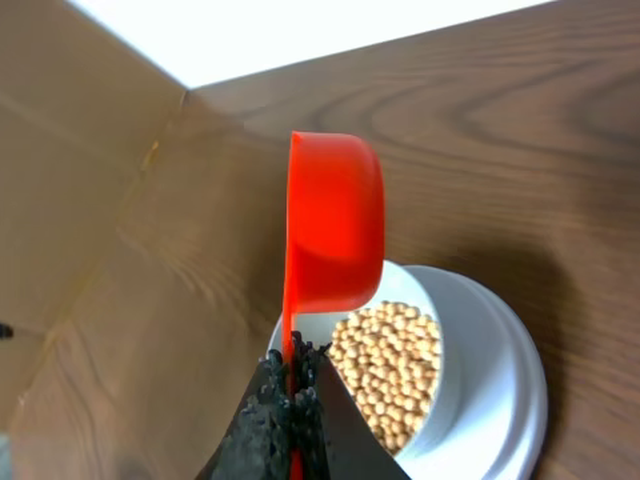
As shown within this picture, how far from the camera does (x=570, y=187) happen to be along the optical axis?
0.286 metres

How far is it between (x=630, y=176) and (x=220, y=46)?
608 millimetres

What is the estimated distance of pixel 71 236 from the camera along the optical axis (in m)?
0.848

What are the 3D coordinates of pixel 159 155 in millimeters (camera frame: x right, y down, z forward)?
(-340, -179, 885)

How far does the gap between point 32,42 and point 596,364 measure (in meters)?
0.933

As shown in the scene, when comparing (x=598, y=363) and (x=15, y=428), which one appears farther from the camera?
(x=15, y=428)

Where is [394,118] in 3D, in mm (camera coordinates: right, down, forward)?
(71, -119, 429)

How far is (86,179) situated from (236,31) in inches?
17.94

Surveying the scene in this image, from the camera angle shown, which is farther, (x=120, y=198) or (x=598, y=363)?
(x=120, y=198)

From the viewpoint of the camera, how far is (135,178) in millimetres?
901

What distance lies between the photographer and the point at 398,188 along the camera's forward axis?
0.386 m

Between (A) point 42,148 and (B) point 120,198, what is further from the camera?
(B) point 120,198

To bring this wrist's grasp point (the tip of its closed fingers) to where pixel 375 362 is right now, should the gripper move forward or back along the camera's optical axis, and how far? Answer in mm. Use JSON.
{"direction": "forward", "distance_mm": 170}

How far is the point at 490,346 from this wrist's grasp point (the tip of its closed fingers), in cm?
17.3

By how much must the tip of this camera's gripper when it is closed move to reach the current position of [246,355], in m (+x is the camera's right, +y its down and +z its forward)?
(-0.066, 0.081, 0.332)

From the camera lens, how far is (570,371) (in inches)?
9.58

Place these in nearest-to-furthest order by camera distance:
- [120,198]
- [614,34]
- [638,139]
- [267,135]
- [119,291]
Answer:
[638,139] < [614,34] < [267,135] < [119,291] < [120,198]

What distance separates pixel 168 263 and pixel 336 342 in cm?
42.0

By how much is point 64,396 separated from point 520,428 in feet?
2.383

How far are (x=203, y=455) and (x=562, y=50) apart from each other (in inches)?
18.06

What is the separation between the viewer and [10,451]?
0.757 metres

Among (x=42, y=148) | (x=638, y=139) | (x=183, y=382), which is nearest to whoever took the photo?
(x=638, y=139)

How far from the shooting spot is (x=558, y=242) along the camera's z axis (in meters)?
0.277

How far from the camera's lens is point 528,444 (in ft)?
0.728

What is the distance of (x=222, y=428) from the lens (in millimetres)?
405

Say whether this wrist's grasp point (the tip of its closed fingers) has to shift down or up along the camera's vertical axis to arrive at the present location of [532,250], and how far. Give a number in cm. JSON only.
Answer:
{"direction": "up", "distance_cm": 2.8}

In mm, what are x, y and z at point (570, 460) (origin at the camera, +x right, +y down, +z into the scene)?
(124, 111, 227)
